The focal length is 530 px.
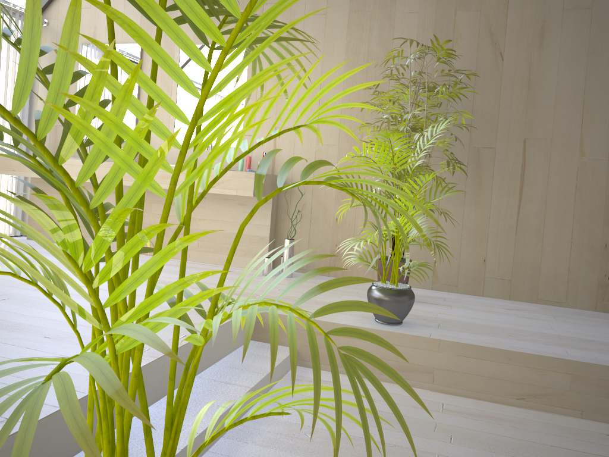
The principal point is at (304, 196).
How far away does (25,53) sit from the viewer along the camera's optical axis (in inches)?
20.0

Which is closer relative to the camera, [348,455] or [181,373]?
[348,455]

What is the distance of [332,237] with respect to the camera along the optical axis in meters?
4.19

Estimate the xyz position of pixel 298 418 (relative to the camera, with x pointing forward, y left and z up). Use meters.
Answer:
(2.21, 0.03, -0.93)

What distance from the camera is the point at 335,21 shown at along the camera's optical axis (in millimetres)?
4177

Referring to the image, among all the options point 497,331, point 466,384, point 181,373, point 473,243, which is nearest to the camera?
point 181,373

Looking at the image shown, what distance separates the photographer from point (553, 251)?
371 cm

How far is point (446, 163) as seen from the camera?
142 inches

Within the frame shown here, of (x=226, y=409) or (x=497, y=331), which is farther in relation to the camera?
(x=497, y=331)

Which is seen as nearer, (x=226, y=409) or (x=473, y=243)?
(x=226, y=409)

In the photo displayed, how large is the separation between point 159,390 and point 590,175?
3129mm

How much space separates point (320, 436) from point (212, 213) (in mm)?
2556

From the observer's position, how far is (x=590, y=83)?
3641mm

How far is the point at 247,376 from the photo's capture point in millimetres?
2379

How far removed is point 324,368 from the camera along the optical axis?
280cm

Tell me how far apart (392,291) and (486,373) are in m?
0.60

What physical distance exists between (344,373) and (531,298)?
1.73 meters

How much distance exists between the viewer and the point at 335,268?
2.27 feet

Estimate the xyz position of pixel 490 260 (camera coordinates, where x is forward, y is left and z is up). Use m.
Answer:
(3.84, -1.35, -0.47)

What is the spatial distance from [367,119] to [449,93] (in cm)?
89

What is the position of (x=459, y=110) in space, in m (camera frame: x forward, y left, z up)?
(3.52, -1.04, 0.57)

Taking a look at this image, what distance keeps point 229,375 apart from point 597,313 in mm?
2603

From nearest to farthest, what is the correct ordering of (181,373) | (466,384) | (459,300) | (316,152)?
(181,373) → (466,384) → (459,300) → (316,152)
